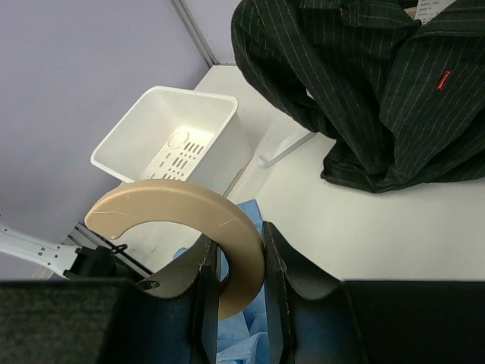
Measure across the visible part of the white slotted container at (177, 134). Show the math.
True size ~ 37.0 cm
Edge pixels: (111, 130), (248, 147)
Size in the image = sqrt((248 - 111)**2 + (147 - 130)**2) = 138 px
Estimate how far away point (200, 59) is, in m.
1.089
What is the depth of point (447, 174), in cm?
52.6
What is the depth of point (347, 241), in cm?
56.4
